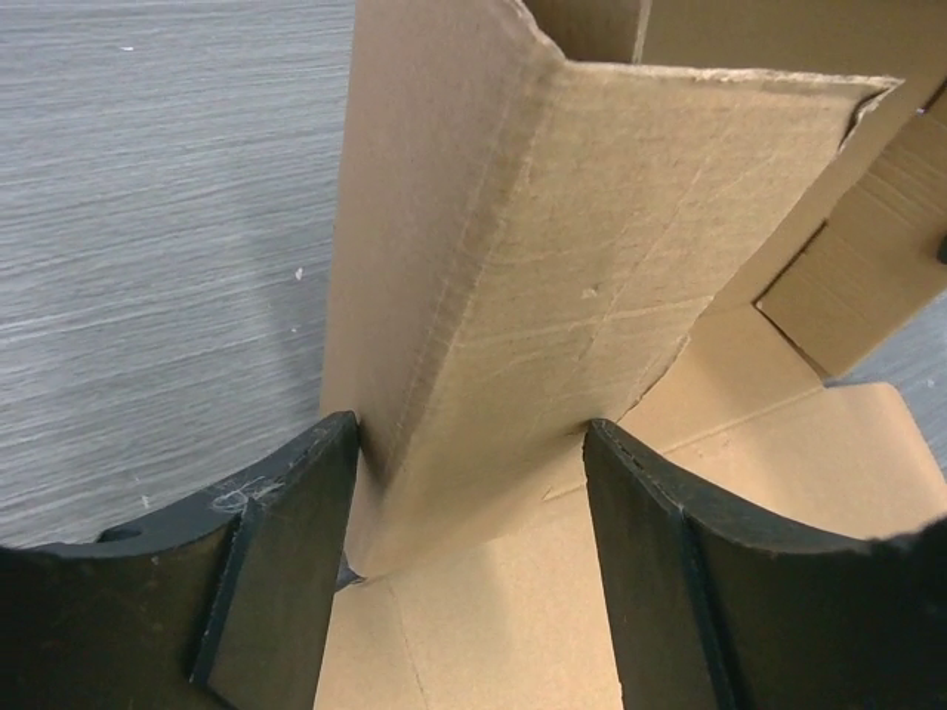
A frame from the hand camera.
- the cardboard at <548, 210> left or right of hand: right
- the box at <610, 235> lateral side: right
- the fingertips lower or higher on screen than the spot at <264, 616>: higher
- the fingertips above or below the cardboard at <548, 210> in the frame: below
